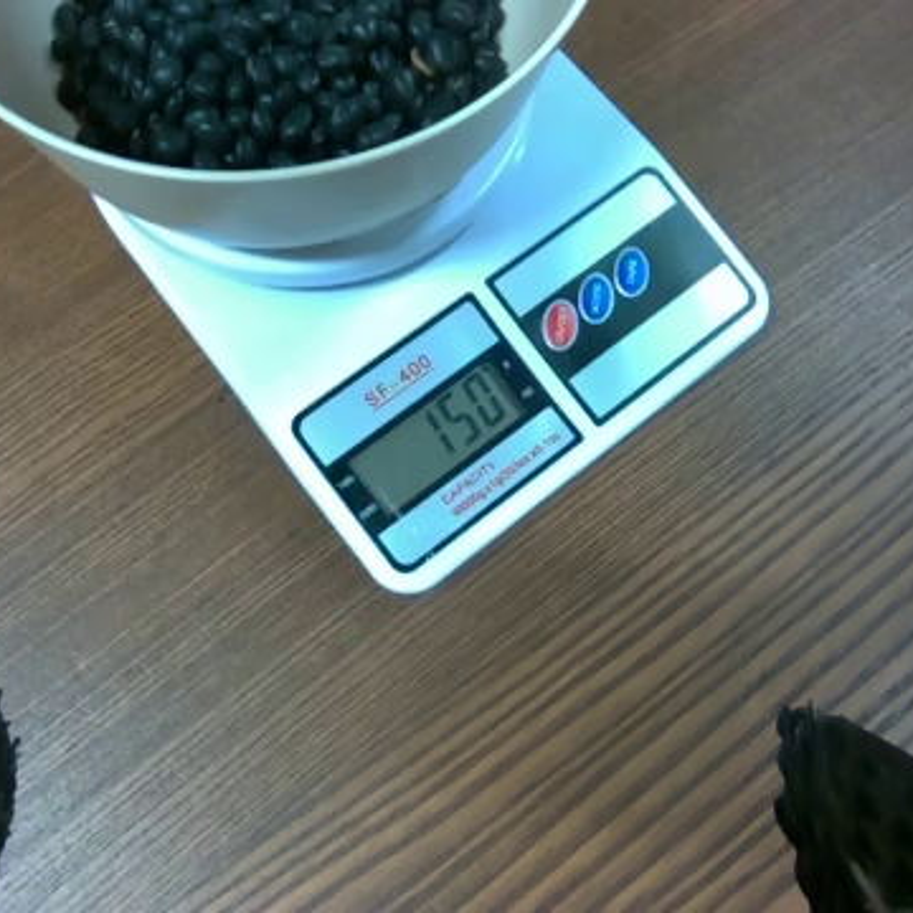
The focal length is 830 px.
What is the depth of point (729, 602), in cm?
25.1
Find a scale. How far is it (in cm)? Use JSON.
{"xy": [267, 343], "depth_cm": 24.3}
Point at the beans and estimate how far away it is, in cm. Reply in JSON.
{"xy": [262, 64], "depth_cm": 21.7}
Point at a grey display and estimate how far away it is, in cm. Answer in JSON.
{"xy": [447, 437], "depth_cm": 24.1}
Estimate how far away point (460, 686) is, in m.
0.243
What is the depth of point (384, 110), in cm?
22.4
